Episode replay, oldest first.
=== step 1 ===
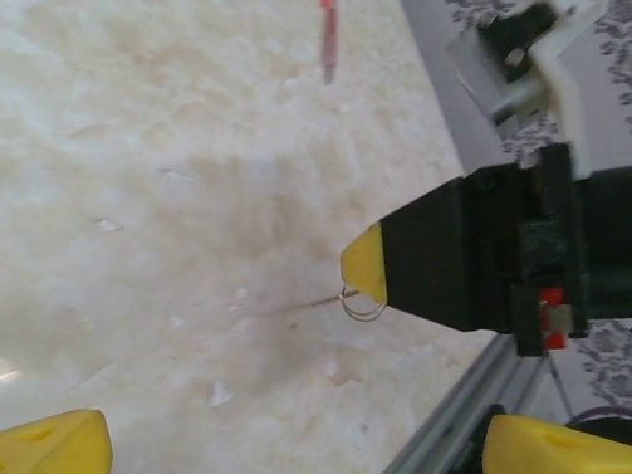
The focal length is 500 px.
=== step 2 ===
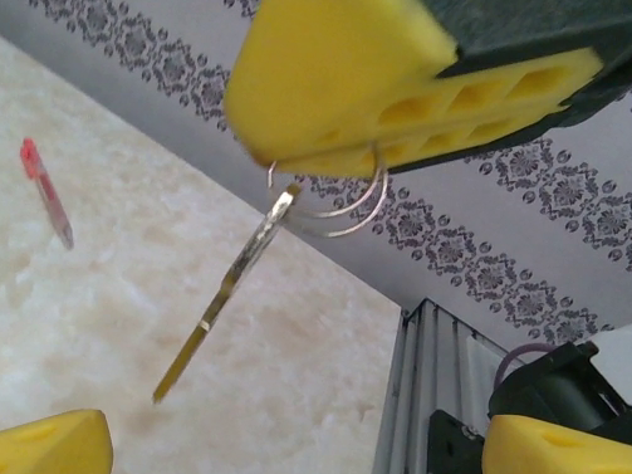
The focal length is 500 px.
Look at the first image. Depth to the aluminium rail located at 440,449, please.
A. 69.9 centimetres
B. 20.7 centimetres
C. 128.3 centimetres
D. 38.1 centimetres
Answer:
D.
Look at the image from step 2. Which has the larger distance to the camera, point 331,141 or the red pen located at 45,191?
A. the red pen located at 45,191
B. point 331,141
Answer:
A.
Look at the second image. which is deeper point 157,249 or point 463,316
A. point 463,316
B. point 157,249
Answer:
A.
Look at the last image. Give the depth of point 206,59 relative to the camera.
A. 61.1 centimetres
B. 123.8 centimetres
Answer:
A.
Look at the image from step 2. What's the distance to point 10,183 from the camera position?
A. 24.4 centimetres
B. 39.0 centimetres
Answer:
B.
